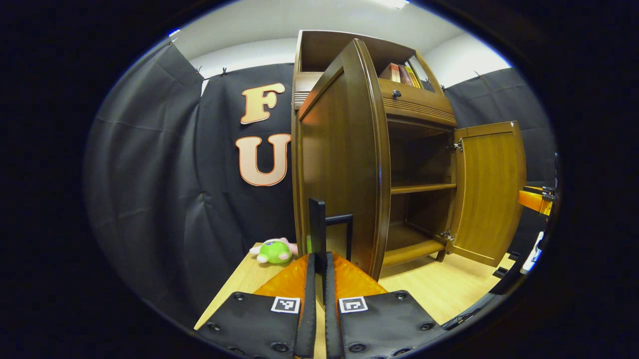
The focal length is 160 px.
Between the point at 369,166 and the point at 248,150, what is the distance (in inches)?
33.07

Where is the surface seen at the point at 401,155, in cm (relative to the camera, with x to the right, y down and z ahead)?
(41.6, -15.1, 72.5)

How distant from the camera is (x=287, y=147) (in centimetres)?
83.6

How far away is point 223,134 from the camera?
0.81 m

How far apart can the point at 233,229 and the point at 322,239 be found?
0.97m

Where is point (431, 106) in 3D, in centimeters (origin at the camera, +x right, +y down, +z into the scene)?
(37.2, -28.2, 37.8)

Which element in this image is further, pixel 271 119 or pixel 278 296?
pixel 271 119

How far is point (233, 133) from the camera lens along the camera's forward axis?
0.82m

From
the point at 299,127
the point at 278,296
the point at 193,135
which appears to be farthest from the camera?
the point at 193,135

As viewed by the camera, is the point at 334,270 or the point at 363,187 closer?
the point at 334,270

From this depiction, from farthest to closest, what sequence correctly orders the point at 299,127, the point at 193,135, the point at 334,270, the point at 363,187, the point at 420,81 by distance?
the point at 193,135, the point at 420,81, the point at 299,127, the point at 363,187, the point at 334,270

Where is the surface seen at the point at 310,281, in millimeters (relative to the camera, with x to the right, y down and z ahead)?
(-6, 74, 85)

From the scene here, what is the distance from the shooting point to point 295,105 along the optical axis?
34.7cm

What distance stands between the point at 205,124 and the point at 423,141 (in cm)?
119.4

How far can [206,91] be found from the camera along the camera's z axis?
72.1 cm

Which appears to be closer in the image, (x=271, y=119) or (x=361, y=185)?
(x=361, y=185)

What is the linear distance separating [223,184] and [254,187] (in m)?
0.20

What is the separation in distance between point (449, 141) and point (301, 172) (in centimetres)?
54.9

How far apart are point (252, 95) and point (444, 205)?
1.21 metres

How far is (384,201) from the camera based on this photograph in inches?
4.82

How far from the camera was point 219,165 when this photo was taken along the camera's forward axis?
2.679 feet

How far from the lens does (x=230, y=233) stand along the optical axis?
0.84 m

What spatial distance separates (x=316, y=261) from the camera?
0.12 meters
